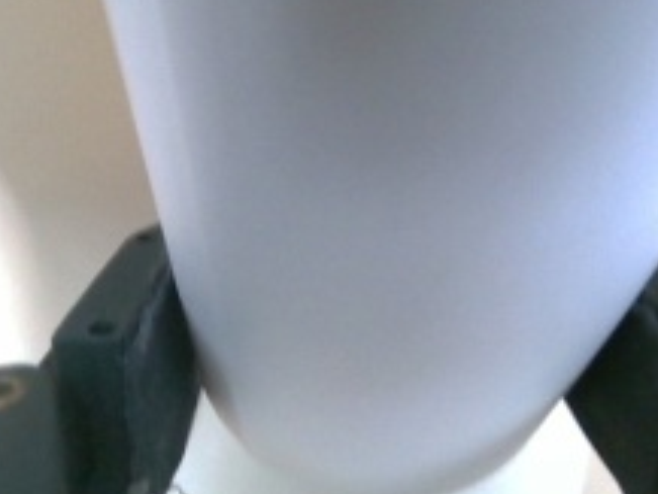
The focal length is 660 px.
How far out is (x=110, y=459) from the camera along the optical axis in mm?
72

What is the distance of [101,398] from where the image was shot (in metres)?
0.07

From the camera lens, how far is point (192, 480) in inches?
5.64

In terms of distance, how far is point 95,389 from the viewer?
70 mm

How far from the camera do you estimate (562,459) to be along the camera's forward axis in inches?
6.03

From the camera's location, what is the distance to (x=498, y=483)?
14.9 cm
